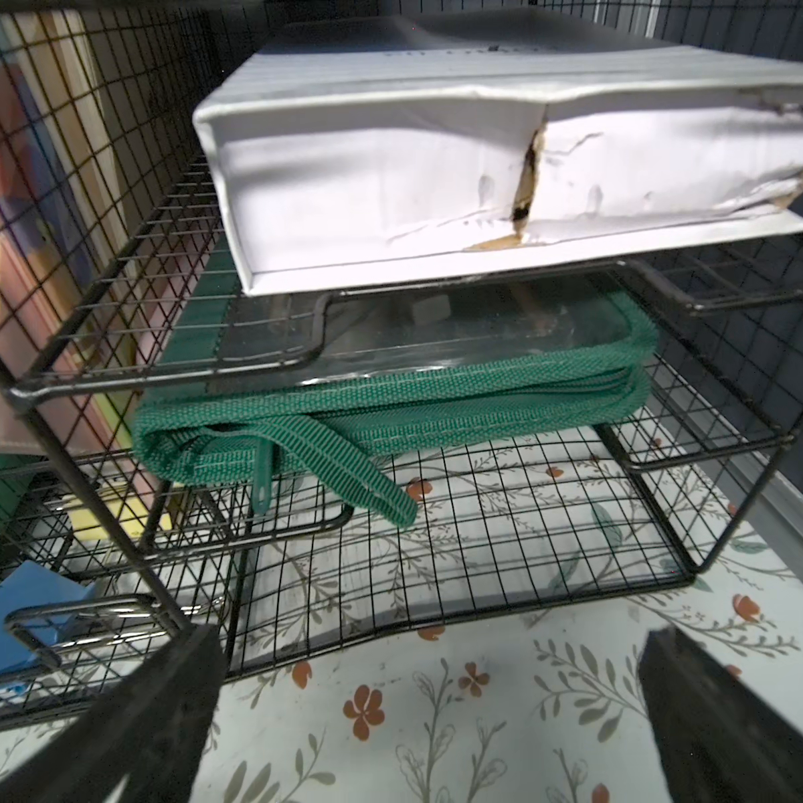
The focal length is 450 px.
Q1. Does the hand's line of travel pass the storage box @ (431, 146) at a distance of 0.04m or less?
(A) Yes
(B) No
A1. B

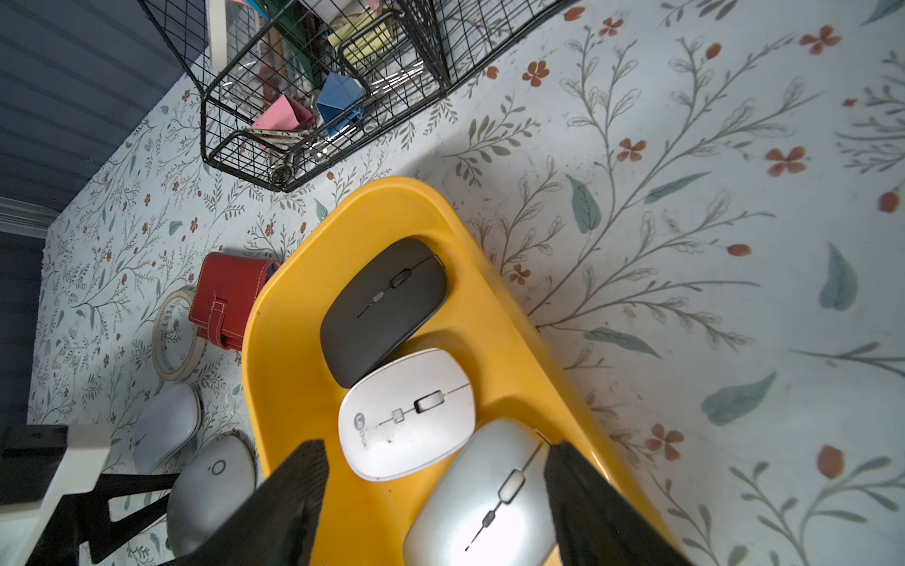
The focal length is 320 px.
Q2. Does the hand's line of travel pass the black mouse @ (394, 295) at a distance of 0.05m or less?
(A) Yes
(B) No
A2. A

